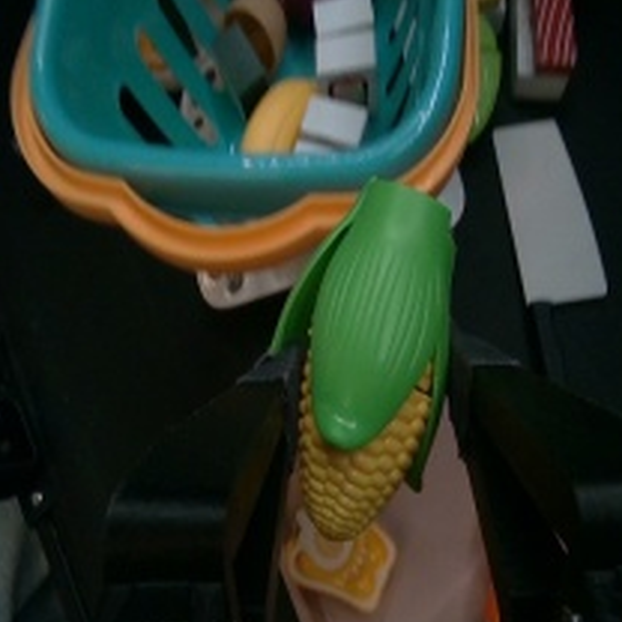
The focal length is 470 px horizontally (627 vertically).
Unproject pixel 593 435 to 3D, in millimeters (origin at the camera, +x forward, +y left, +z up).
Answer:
(81, -50, -17)

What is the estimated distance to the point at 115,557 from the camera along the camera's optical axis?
7.3cm

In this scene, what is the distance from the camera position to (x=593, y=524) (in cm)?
6.9

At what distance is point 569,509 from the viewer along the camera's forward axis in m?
0.071

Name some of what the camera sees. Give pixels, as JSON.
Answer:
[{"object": "corn", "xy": [366, 369]}, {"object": "teal basket", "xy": [130, 148]}]

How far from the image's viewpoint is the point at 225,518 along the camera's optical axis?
7.6 centimetres

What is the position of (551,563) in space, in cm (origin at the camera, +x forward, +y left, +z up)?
(10.1, -5.3, -4.2)

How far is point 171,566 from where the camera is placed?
73 millimetres

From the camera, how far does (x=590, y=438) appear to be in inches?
3.16

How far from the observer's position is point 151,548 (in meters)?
0.073

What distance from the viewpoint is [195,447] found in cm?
9.1

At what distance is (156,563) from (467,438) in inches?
3.14

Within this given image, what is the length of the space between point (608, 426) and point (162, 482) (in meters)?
0.080
